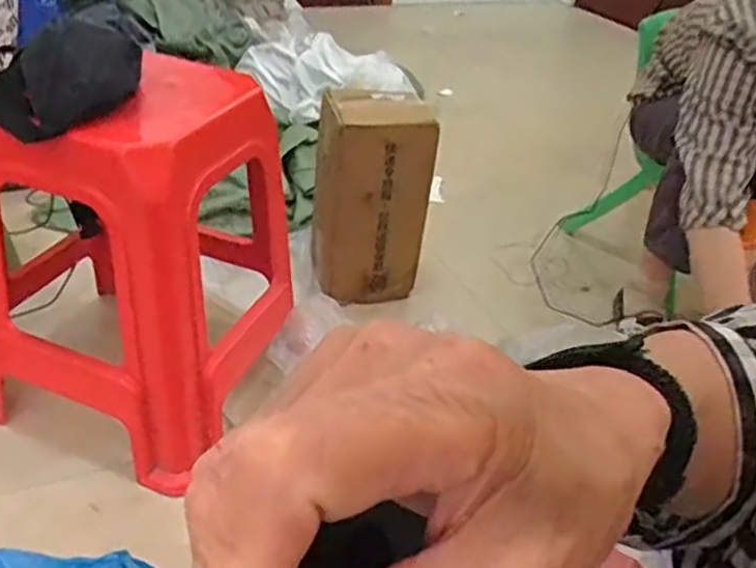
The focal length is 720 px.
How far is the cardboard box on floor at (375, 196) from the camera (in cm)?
131.8
